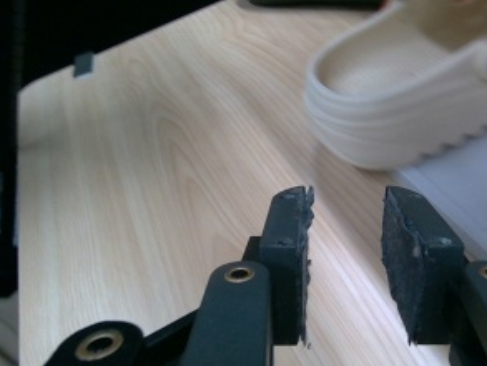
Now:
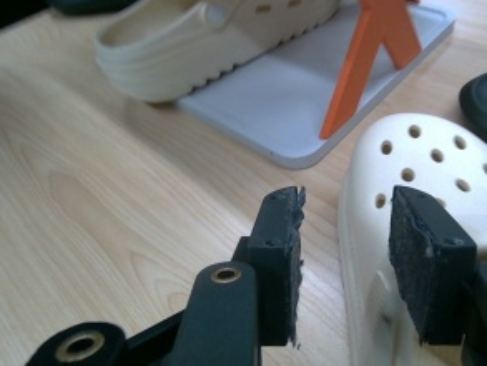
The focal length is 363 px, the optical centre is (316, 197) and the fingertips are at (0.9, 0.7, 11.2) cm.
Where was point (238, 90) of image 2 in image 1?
[480, 165]
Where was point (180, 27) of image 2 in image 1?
[440, 77]
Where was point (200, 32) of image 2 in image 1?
[463, 84]
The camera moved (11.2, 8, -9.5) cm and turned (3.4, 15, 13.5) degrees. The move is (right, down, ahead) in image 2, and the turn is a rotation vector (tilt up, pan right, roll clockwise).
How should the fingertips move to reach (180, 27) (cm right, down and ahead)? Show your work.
In image 1: (440, 77)
Lens distortion: small
Without the rotation = (440, 77) rotated by (-3.4, -15, -13.5) degrees = (313, 92)
Shift in x = 313 − 180 = 133 px
Pixels from centre = 313 − 316 = -3 px
Depth = (focal length × move right − pixels from centre × move ahead) ÷ shift = (363 × 11.2 − (-3) × (-9.5)) ÷ 133 = (4065.6 − 28.5) ÷ 133 = 4037.1 ÷ 133 = 30.4 cm
Right of the camera ≈ -11.5 cm
Down from the camera ≈ -14.4 cm
From the fingertips = (right, down, depth) − fingertips = (-11.5, -14.4, 30.4) − (0.9, 0.7, 11.2) = (-12.4, -15.1, 19.2) cm
Would the fingertips close on that exact spot? no
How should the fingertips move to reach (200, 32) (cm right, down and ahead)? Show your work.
In image 1: (463, 84)
Lens distortion: small
Without the rotation = (463, 84) rotated by (-3.4, -15, -13.5) degrees = (335, 95)
Shift in x = 335 − 200 = 135 px
Pixels from centre = 335 − 316 = 19 px
Depth = (focal length × move right − pixels from centre × move ahead) ÷ shift = (363 × 11.2 − 19 × (-9.5)) ÷ 135 = (4065.6 − (-180.5)) ÷ 135 = 4246.1 ÷ 135 = 31.5 cm
Right of the camera ≈ -10.2 cm
Down from the camera ≈ -14.5 cm
From the fingertips = (right, down, depth) − fingertips = (-10.2, -14.5, 31.5) − (0.9, 0.7, 11.2) = (-11.1, -15.2, 20.3) cm
Would the fingertips close on that exact spot? no
